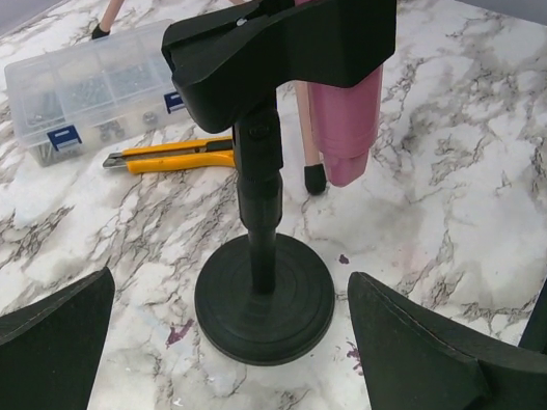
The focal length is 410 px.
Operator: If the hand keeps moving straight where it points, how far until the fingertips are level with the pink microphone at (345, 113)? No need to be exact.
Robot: 7 centimeters
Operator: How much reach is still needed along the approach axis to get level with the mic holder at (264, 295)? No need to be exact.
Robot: 8 centimeters
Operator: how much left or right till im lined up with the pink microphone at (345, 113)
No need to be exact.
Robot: 5 centimeters right
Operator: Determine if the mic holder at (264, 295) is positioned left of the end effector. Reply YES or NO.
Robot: NO
